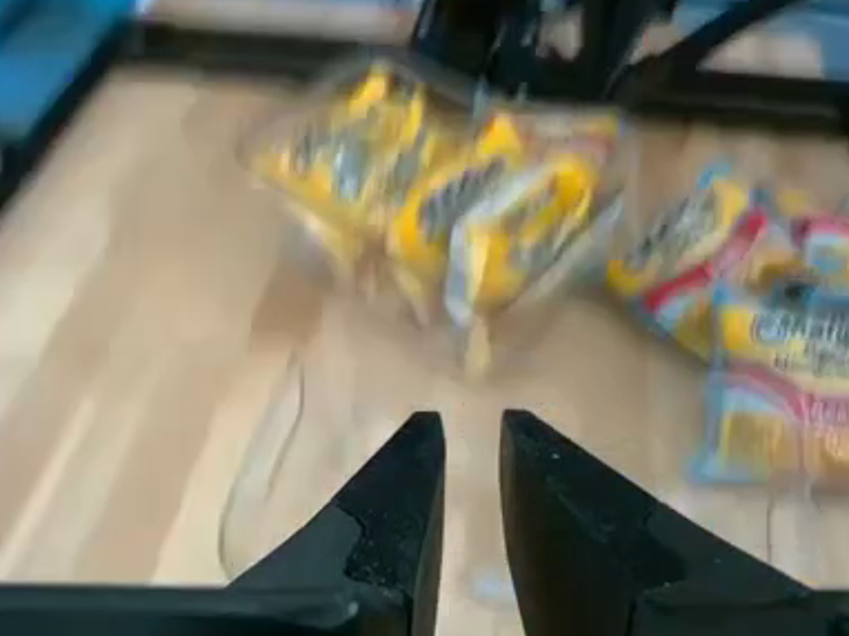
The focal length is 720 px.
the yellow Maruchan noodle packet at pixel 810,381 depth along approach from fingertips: 0.29 m
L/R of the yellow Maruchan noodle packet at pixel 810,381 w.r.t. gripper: Right
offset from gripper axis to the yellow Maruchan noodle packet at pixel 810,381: Right 0.23 m, down 0.13 m
